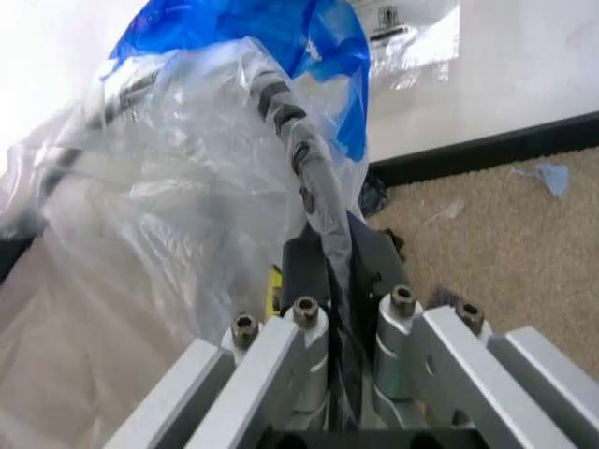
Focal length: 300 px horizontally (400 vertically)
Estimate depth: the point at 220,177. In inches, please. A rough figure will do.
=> About 6in.
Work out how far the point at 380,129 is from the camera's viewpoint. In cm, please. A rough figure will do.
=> Around 50cm.
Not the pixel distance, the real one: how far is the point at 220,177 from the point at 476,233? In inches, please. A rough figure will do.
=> The distance is about 18in.
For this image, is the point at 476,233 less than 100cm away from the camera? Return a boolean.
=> true
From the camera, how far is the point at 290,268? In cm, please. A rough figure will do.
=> Roughly 10cm from the viewpoint.
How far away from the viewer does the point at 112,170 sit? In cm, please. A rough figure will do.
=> About 16cm from the camera.
